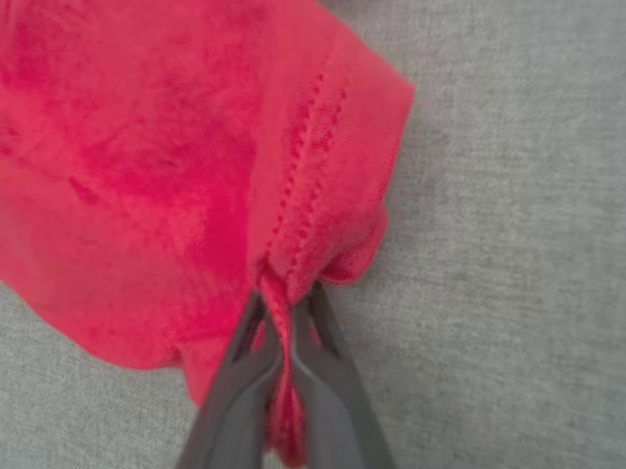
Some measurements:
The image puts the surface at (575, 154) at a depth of 10 centimeters.
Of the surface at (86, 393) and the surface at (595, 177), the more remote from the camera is the surface at (86, 393).
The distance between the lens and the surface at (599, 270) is 10 centimeters.
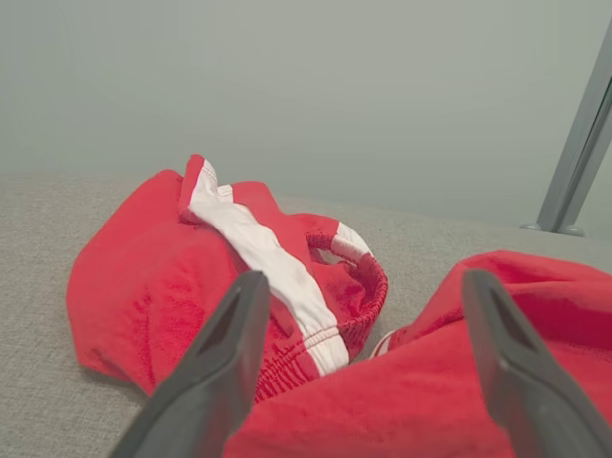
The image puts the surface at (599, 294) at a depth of 18 centimeters.
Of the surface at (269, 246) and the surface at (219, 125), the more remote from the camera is the surface at (219, 125).
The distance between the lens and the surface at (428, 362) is 17 centimeters.
